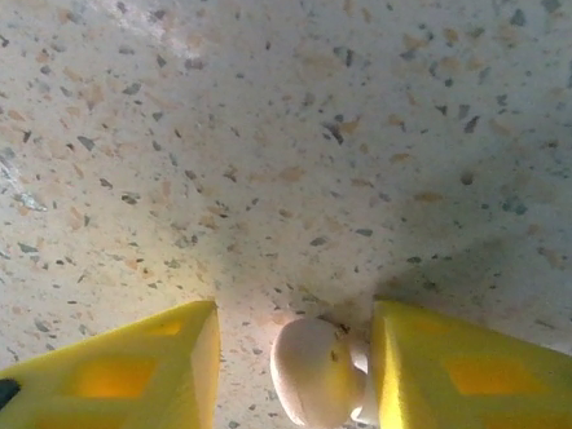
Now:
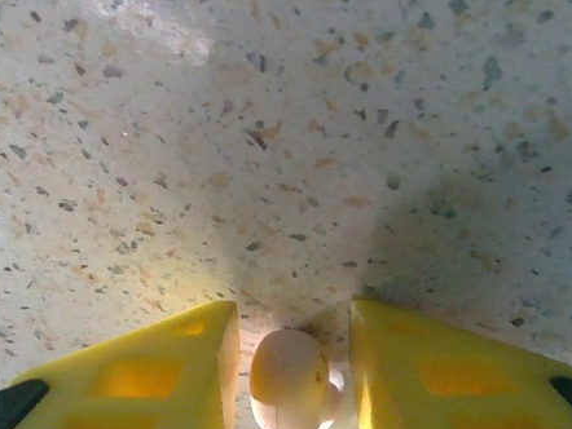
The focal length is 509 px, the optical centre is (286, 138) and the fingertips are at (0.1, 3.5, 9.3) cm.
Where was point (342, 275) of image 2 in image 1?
[404, 271]
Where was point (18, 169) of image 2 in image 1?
[84, 161]
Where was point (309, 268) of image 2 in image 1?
[372, 263]
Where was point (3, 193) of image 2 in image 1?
[65, 184]
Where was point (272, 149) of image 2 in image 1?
[348, 143]
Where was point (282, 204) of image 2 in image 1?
[352, 199]
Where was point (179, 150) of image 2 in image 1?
[253, 143]
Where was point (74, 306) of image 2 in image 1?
[124, 301]
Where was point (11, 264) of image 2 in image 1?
[63, 257]
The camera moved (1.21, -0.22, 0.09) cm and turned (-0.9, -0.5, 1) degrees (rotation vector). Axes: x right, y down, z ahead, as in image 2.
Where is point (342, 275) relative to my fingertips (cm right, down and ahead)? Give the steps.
Match in image 1: (404, 271)
Lens distortion: small
Corrected for the turn = (404, 271) rotated by (0.9, 0.5, -1) degrees = (410, 261)
Disparity in x = 410 − 342 = 68 px
Pixels from centre = 410 − 286 = 124 px
Depth = (focal length × move right − pixels from centre × move ahead) / disparity = (509 × 1.21 − 124 × 0.09) / 68 = (615.89 − 11.16) / 68 = 604.73 / 68 = 8.9 cm
Right of the camera = (x − centre x) × depth / focal length = (342 − 286) × 8.9 / 509 = 1.0 cm
Down from the camera = (y − centre y) × depth / focal length = (275 − 138) × 8.9 / 509 = 2.4 cm
From the fingertips = (right, down, depth) − fingertips = (1.0, 2.4, 8.9) − (0.1, 3.5, 9.3) = (0.9, -1.1, -0.4) cm
Would the fingertips close on that exact spot? maybe
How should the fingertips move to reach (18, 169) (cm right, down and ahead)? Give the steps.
Match in image 1: (84, 161)
Lens distortion: small
Corrected for the turn = (84, 161) rotated by (0.9, 0.5, -1) degrees = (90, 156)
Disparity in x = 90 − 18 = 72 px
Pixels from centre = 90 − 286 = -196 px
Depth = (focal length × move right − pixels from centre × move ahead) / disparity = (509 × 1.21 − (-196) × 0.09) / 72 = (615.89 − (-17.64)) / 72 = 633.53 / 72 = 8.8 cm
Right of the camera = (x − centre x) × depth / focal length = (18 − 286) × 8.8 / 509 = -4.6 cm
Down from the camera = (y − centre y) × depth / focal length = (169 − 138) × 8.8 / 509 = 0.5 cm
From the fingertips = (right, down, depth) − fingertips = (-4.6, 0.5, 8.8) − (0.1, 3.5, 9.3) = (-4.7, -3.0, -0.5) cm
Would the fingertips close on that exact spot? no
